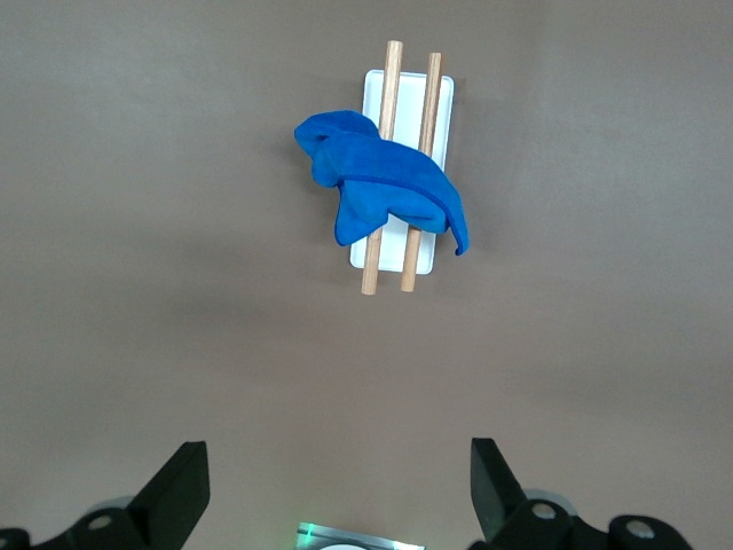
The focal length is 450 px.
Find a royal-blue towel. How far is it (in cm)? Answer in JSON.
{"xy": [380, 177], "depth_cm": 39.6}
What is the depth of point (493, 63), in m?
0.520
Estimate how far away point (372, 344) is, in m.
0.601
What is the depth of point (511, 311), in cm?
58.0
